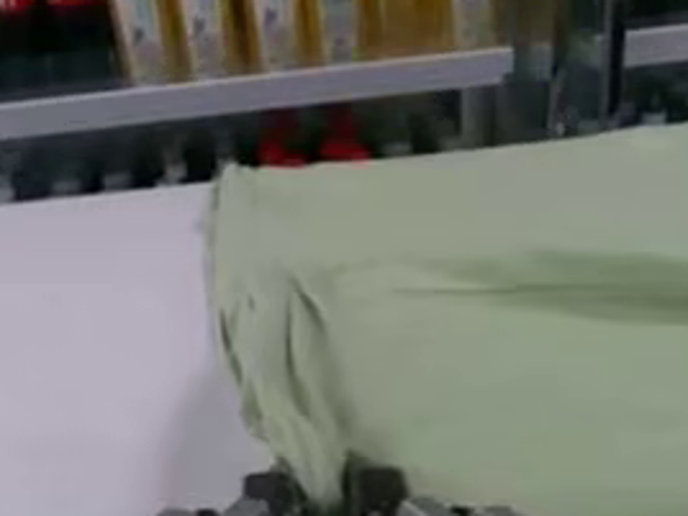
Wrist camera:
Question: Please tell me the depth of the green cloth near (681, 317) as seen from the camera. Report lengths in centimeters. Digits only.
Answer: 30.4

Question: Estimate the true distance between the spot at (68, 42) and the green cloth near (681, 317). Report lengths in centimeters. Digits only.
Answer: 80.1

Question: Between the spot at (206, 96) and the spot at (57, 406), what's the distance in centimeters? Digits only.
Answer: 70.8

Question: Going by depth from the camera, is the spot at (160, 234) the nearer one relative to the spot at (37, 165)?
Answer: Yes

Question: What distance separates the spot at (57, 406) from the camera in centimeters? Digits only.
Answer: 27.5

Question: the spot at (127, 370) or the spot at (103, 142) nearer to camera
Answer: spot at (127, 370)

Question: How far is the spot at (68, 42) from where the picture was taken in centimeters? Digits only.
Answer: 93.0

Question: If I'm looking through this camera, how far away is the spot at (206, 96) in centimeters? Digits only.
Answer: 94.2

